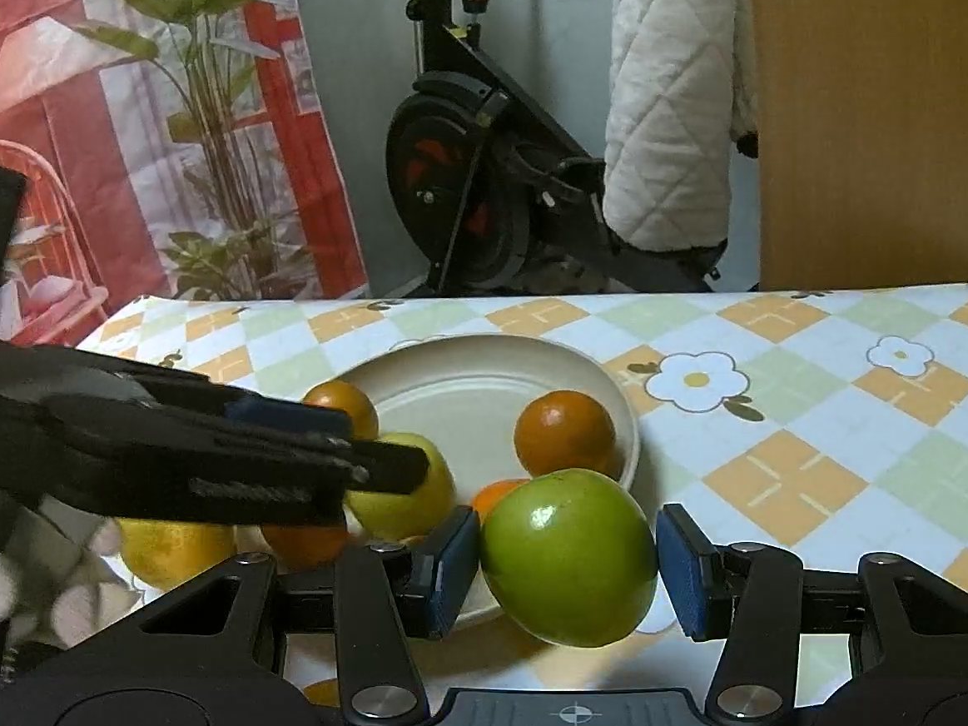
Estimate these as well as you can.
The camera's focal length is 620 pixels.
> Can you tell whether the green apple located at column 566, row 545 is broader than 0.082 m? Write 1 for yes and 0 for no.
0
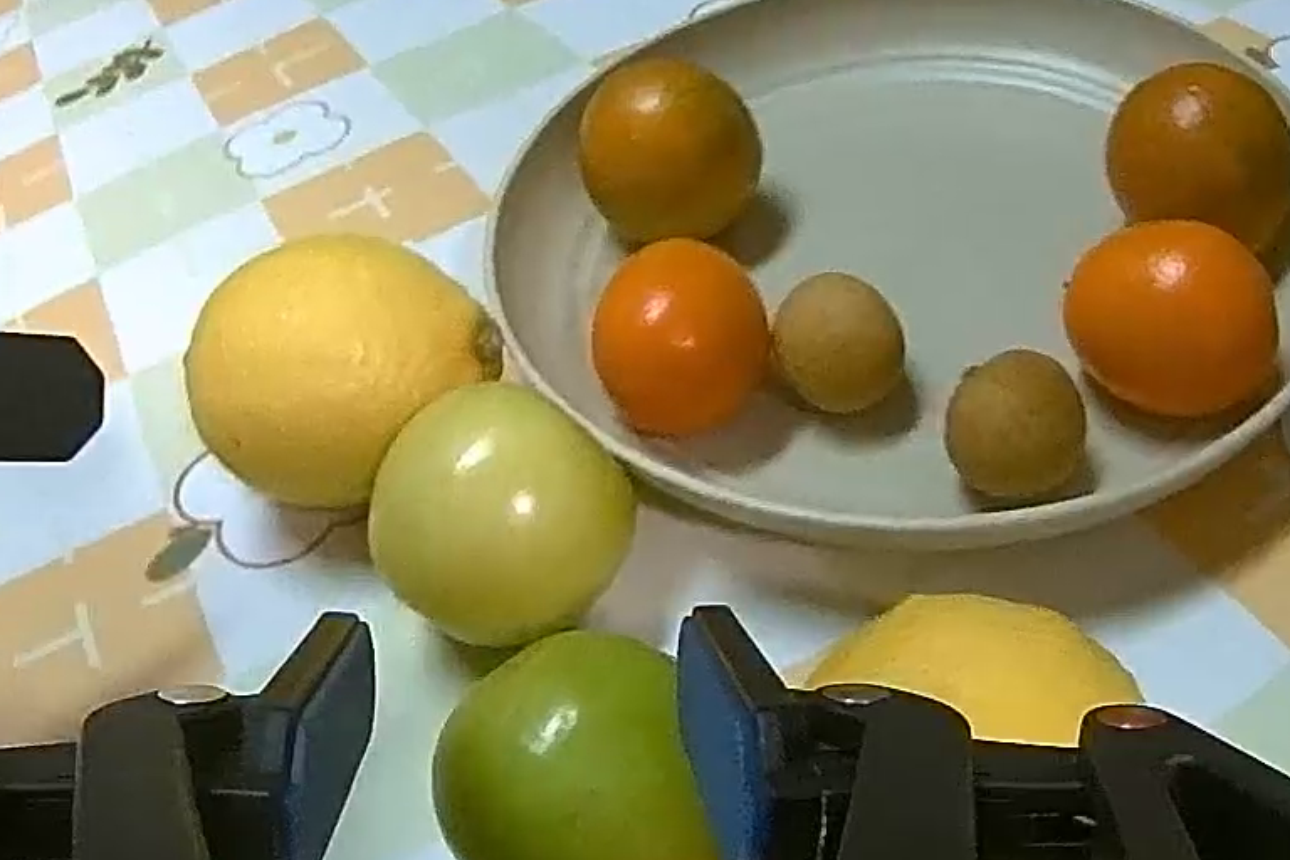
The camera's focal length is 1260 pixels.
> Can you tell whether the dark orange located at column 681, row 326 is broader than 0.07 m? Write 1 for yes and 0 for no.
0
